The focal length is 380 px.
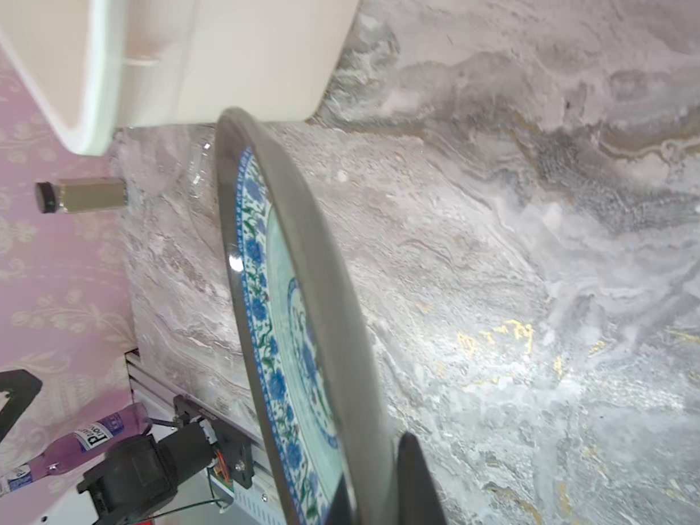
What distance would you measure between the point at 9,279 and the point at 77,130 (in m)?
0.614

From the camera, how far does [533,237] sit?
0.239 meters

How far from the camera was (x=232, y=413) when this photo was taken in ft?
1.841

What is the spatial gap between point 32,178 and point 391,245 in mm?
676

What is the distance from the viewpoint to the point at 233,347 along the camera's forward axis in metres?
0.522

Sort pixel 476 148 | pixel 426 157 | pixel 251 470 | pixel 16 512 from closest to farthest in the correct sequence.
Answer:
pixel 476 148, pixel 426 157, pixel 251 470, pixel 16 512

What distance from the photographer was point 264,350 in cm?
18.0

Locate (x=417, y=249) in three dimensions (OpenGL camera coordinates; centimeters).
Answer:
(5.5, 1.1, -30.0)

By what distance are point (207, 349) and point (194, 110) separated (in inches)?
15.43

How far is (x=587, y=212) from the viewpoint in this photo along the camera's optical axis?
215 millimetres

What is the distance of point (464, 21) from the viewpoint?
0.781 ft

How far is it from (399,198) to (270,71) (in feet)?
0.419

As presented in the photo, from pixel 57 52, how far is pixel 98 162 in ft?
1.669

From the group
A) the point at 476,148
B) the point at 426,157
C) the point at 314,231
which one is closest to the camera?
the point at 314,231

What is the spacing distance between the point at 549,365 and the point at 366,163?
0.196m

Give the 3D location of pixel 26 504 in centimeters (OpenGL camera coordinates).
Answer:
(-54.2, -38.0, -72.7)

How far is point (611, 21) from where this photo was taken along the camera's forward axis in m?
0.187

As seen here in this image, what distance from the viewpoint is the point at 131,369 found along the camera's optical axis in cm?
80.4

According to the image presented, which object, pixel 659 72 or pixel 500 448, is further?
pixel 500 448

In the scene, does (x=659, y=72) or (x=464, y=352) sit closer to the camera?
(x=659, y=72)

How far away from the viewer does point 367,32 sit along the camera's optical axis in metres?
0.288

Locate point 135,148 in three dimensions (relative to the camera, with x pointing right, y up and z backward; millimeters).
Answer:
(-320, 163, -603)

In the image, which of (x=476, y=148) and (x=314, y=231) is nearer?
(x=314, y=231)
